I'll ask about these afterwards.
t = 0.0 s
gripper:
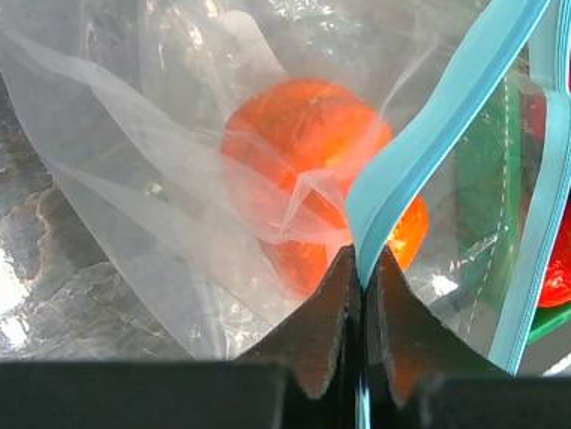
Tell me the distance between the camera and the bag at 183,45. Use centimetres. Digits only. 28.1
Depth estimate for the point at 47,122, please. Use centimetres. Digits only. 27.0
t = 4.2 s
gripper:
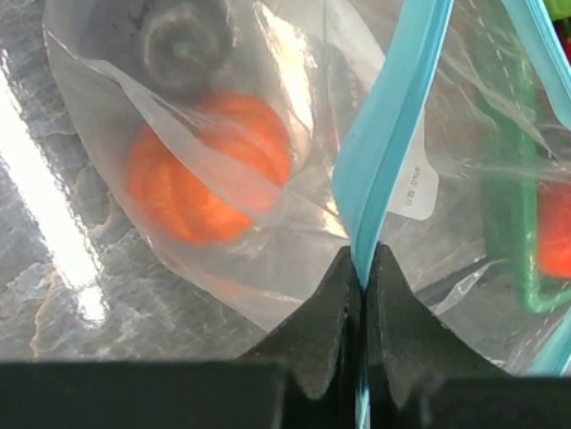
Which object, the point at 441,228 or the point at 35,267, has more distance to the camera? point at 441,228
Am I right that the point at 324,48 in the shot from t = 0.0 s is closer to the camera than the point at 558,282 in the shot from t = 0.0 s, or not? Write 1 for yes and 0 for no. 1
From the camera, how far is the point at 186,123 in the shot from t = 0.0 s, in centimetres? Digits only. 29.0
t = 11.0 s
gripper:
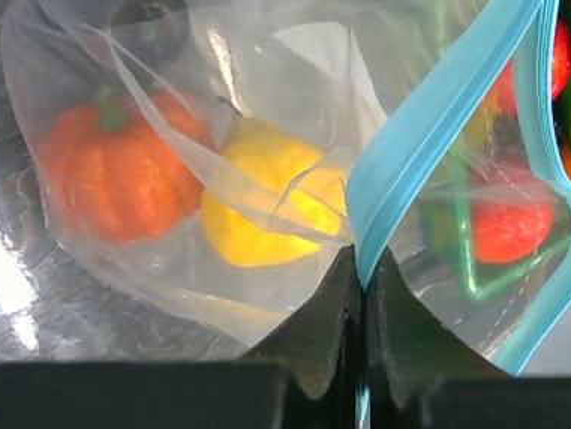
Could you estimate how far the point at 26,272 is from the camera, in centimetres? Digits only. 33.1
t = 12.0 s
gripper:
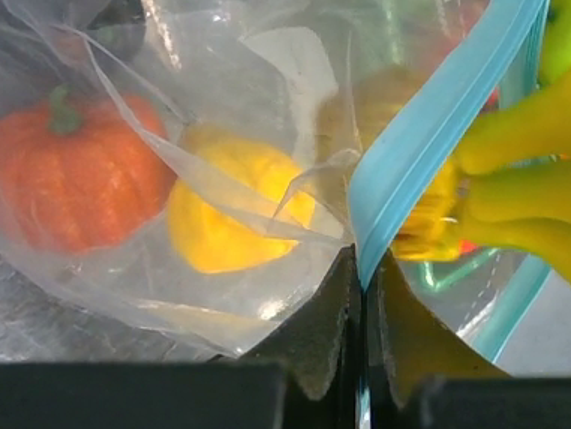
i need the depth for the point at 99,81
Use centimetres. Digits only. 31.0
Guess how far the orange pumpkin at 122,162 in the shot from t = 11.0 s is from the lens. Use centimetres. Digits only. 28.3
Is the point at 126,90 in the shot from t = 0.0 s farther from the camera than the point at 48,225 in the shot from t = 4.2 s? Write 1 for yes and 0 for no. 0
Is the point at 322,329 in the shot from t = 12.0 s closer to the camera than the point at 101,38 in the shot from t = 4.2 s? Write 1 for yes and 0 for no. 1
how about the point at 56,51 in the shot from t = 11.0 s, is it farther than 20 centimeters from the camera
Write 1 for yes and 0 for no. 1
